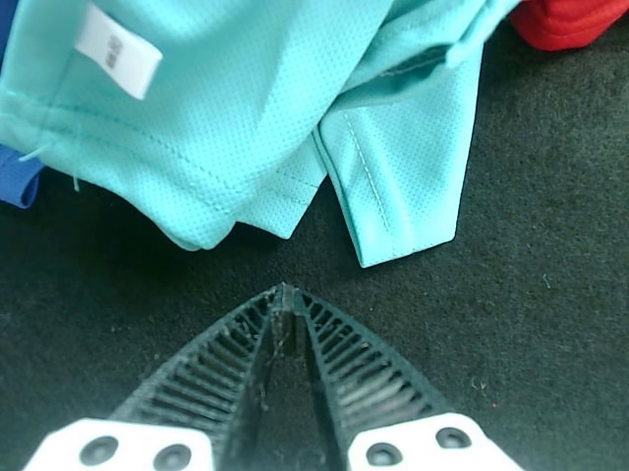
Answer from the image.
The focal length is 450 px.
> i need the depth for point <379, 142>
16.0 centimetres from the camera.
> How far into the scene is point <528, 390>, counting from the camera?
Somewhere near 14.5 centimetres.
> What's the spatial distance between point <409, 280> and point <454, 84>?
7.0 centimetres
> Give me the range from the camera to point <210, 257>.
16.3 centimetres, roughly.
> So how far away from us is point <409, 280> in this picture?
Somewhere near 15.4 centimetres.
